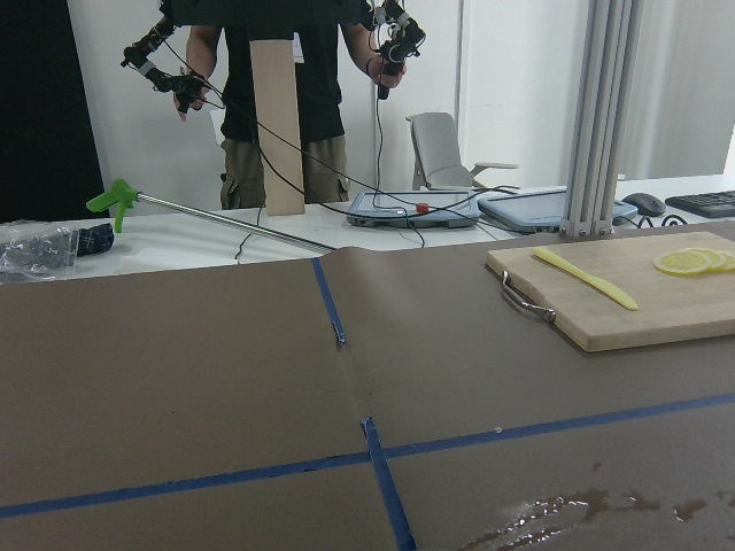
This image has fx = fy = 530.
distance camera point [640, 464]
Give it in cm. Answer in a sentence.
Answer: Point [640, 464] sits about 35.2 cm away.
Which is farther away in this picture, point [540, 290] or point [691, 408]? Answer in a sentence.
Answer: I'd go with point [540, 290].
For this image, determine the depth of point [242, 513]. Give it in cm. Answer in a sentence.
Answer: It's about 32.3 cm away.
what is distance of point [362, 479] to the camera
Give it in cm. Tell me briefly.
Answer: About 34.6 cm.
